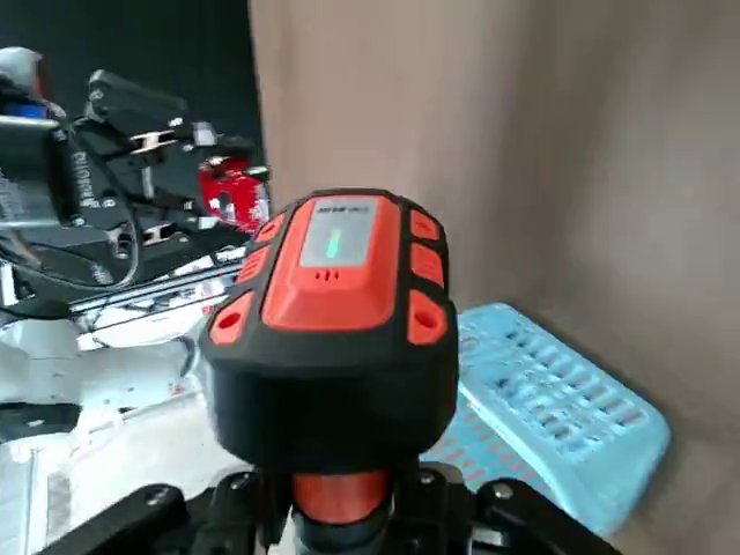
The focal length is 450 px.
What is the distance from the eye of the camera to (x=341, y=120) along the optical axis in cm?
92.0

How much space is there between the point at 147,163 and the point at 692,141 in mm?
425

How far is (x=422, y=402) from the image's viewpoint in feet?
0.35

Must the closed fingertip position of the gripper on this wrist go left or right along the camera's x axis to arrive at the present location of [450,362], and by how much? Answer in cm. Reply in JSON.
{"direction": "right", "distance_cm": 2.8}

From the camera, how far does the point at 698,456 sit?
43.4cm

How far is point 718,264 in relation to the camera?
0.37 meters

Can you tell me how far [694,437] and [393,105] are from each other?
23.85 inches

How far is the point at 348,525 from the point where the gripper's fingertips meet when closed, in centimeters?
3.2

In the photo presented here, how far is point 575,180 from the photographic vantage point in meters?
0.47

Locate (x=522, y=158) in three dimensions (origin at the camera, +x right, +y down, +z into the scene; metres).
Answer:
(0.179, -0.144, 0.531)

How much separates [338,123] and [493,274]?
0.50m

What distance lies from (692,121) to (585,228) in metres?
0.14

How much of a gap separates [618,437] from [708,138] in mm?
273

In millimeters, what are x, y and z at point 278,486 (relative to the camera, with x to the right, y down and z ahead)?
(-26, 57, 123)

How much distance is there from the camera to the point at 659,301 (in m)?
0.43

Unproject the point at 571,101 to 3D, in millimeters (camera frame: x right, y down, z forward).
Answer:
(204, -182, 453)

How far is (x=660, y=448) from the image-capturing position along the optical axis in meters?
0.45

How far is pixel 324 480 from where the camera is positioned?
0.12 metres

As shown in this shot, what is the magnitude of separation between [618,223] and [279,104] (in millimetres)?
1023

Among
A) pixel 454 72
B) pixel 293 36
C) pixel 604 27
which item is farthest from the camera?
pixel 293 36

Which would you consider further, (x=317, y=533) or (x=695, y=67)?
(x=695, y=67)

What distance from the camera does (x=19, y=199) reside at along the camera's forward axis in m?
0.28

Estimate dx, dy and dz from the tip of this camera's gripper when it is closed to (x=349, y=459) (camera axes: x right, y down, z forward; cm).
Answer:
(0.3, -1.2, -5.0)

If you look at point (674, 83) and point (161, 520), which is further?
point (674, 83)

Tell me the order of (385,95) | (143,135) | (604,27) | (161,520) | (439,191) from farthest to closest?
(385,95), (439,191), (604,27), (143,135), (161,520)

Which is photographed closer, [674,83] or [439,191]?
[674,83]

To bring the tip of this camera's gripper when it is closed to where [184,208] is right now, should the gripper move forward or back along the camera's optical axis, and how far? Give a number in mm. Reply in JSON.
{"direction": "forward", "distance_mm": 182}
